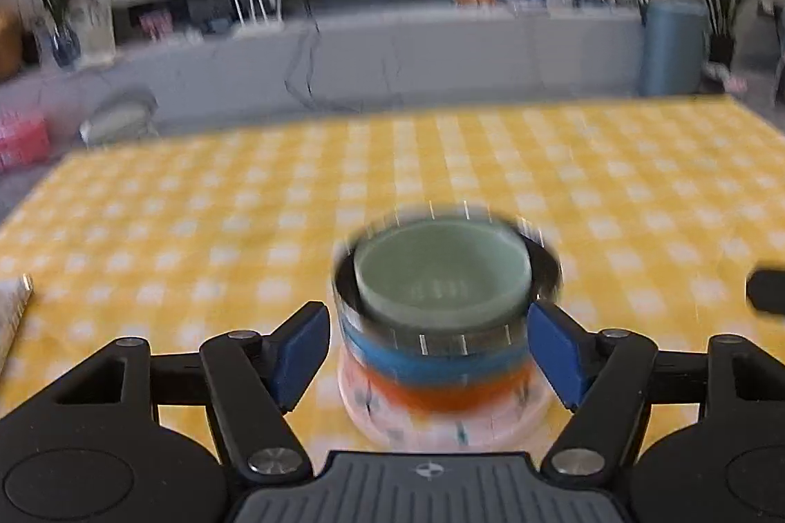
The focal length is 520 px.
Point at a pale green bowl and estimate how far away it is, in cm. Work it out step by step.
Pixel: (458, 274)
Opposite edges: (357, 283), (530, 267)
Span in pixels = sqrt((530 - 357)**2 + (283 - 267)**2) = 174 px
True span ~ 9.2 cm
Depth = focal length * true span / span in pixels = 520 * 9.2 / 174 = 27.5 cm
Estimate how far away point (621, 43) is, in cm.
182.2
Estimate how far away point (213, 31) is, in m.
1.80
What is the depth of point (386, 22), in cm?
174.1
